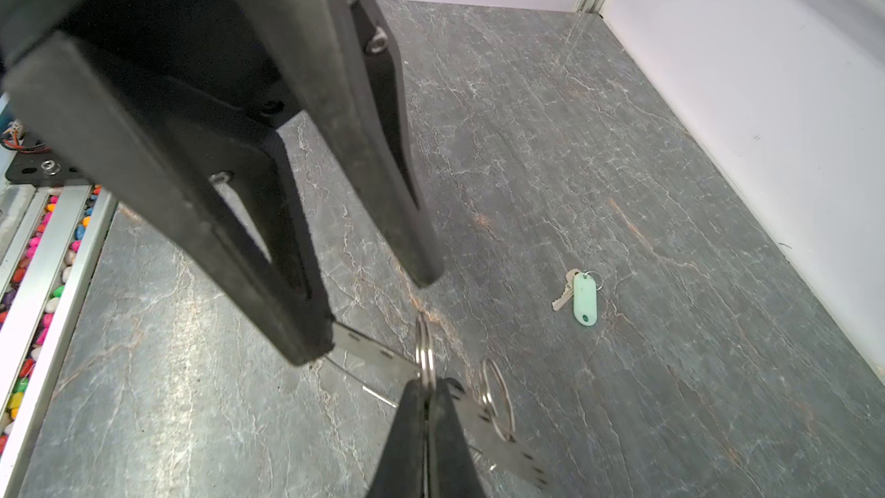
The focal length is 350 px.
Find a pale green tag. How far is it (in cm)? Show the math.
Location: (585, 287)
Opposite edges: (584, 274), (585, 325)
Apparent size = sqrt((585 - 584)**2 + (325 - 274)**2) = 51 px
True size ~ 4.7 cm
Depth = focal length * true size / apparent size = 350 * 4.7 / 51 = 32.3 cm
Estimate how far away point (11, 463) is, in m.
0.217
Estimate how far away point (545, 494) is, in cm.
24.9
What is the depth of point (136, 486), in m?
0.219
